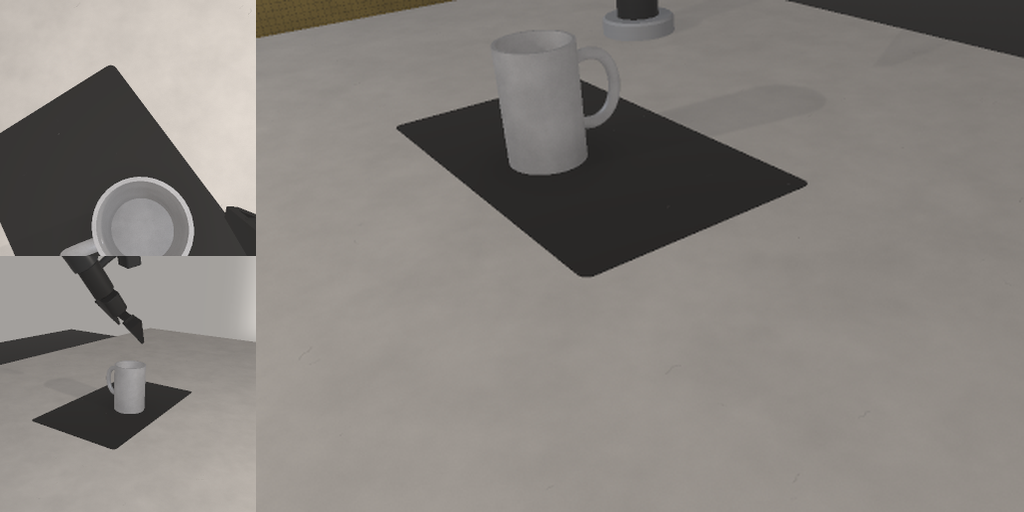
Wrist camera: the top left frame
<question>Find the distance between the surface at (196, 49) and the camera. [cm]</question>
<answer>34.4 centimeters</answer>
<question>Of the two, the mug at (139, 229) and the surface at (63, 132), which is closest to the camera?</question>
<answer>the mug at (139, 229)</answer>
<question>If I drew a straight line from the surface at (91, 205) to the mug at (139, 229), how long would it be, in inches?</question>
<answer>2.1 inches</answer>
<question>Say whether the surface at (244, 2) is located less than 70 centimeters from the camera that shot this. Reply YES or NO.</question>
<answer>YES</answer>
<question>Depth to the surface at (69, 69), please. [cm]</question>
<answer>34.5 centimeters</answer>
